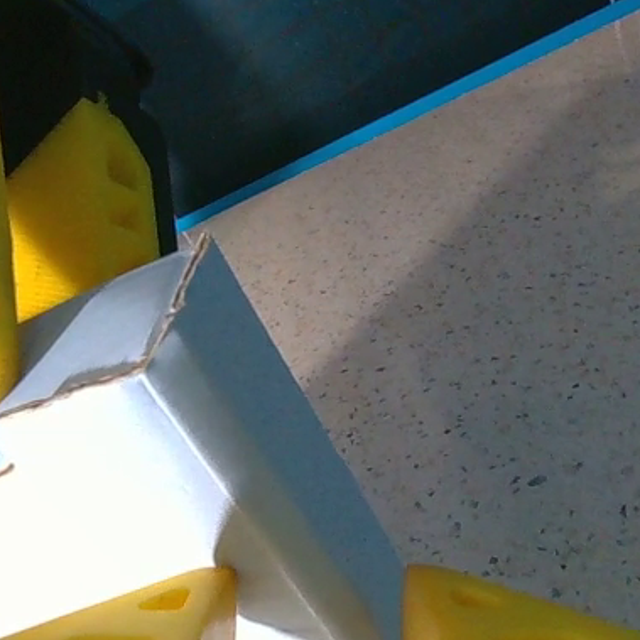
Up or down from the gripper's aim in the wrist cam: how far to the paper box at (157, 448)?
[a] 27 millimetres down
[b] 27 millimetres up
[b] 27 millimetres up
To grab the paper box, do I steer left or right?
[a] left
[b] right
[a] left
If I'm looking through this camera, how far away is the paper box?
[a] 46 millimetres
[b] 135 millimetres
[c] 79 millimetres
[c] 79 millimetres
